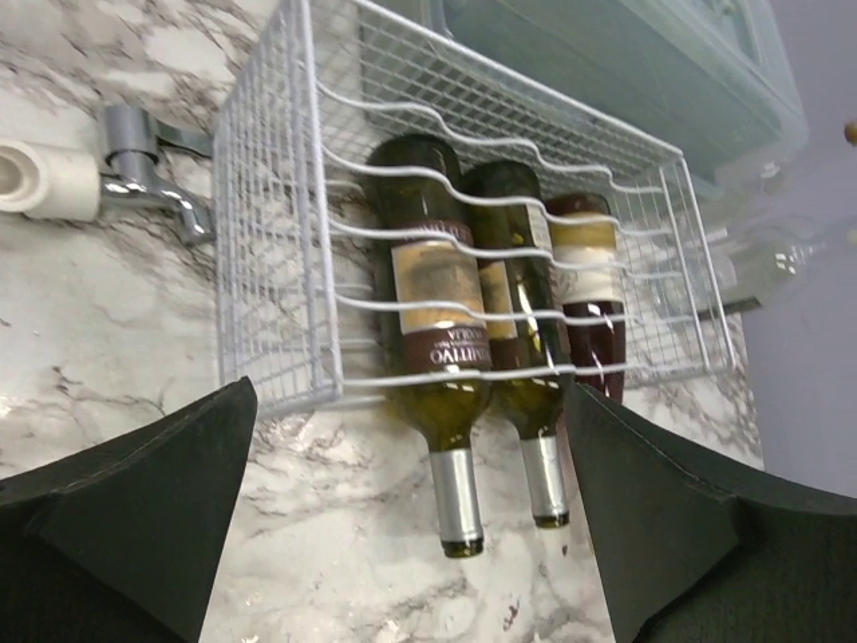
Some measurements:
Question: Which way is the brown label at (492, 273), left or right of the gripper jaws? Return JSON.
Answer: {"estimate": "right"}

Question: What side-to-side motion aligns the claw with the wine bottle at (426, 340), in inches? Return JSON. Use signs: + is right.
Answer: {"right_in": 0.1}

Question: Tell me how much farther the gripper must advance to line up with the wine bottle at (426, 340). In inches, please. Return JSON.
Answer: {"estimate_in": 5.2}

